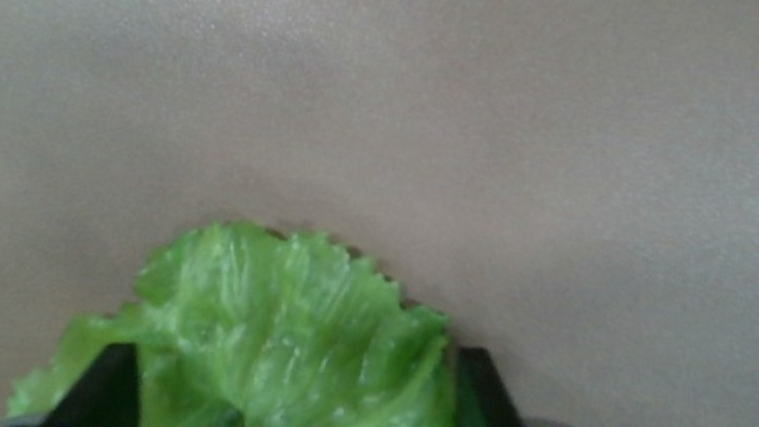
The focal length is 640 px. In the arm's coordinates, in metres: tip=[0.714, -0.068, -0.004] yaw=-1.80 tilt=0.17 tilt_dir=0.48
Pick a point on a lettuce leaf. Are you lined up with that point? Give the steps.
Lettuce leaf: pixel (275, 302)
Where the gripper would land: (301, 369)
Offset right in the image ≈ -0.005 m
Offset up in the image ≈ 0.020 m
Image right, in the arm's axes = (cos(yaw), sin(yaw)) = (cos(-1.80), sin(-1.80)) = (-0.227, -0.974)
Image up, in the arm's axes = (-sin(yaw), cos(yaw)) = (0.974, -0.227)
Move = offset right × image right + offset up × image up = -0.005 × (-0.227, -0.974) + 0.020 × (0.974, -0.227) = (0.021, 0.000) m
Target = tip + move = (0.714, -0.068) + (0.021, 0.000) = (0.735, -0.068) m
Length of the move = √(0.021² + 0.000²) = 0.021 m
Lined up (within 0.02 m)? 0.021 ≥ 0.02, so no
